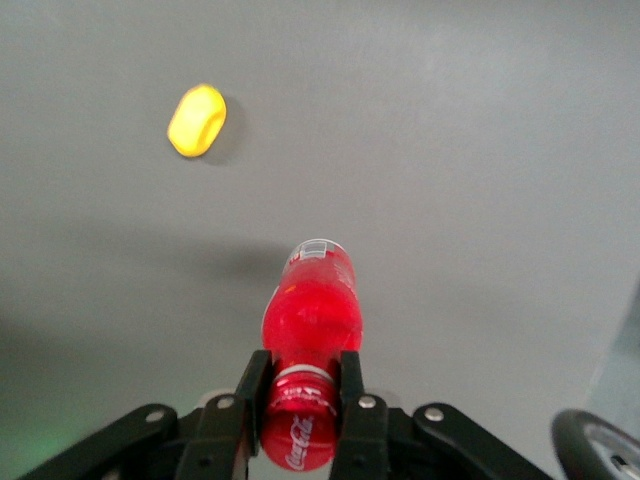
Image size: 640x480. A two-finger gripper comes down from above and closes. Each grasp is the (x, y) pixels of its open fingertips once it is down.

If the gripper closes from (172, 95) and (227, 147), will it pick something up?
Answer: Yes

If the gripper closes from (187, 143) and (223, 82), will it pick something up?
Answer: No

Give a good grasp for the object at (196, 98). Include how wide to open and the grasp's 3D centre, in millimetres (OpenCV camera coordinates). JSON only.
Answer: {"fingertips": [[176, 106], [223, 136]], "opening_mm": 63, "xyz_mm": [-146, -139, 449]}

